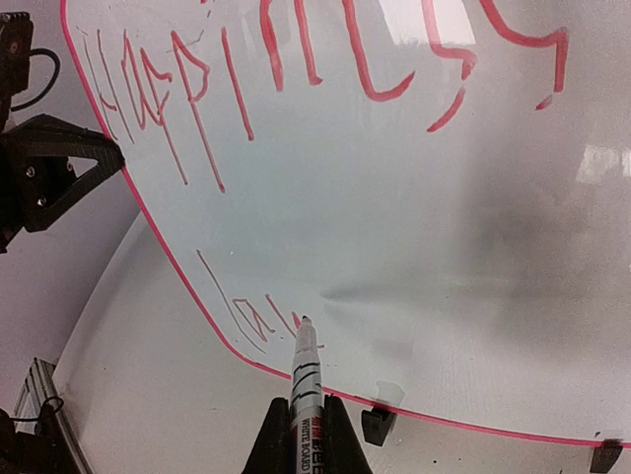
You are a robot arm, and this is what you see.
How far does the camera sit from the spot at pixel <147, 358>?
Somewhere near 35.4 cm.
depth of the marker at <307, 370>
Maybe 10.6 cm.
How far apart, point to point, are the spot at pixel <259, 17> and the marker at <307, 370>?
About 11.4 cm, straight-line.
